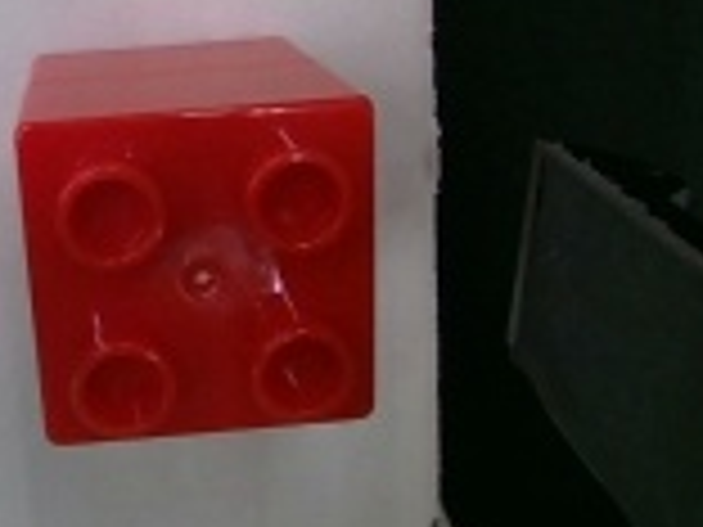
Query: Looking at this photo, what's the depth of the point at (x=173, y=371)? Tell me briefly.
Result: Somewhere near 8.7 cm.
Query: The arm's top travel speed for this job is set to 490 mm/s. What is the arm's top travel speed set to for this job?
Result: 490 mm/s
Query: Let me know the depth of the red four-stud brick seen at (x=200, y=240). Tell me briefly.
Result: Maybe 8.6 cm.
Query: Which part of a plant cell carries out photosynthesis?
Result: Photosynthesis takes place in the chloroplasts.
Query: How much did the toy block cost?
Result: Can't tell from the photo.
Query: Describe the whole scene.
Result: A glossy red plastic block with four round hollow studs sits against a pale, whitish surface on the left. The right side is very dark, with a dim grey angular panel-like shape partly cut off by the edge of the photo.
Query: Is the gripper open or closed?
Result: I can't tell for certain, because no clear pair of gripper fingers can be made out in the photo.
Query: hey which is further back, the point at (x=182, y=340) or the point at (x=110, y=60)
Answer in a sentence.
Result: I think the point at (x=110, y=60).
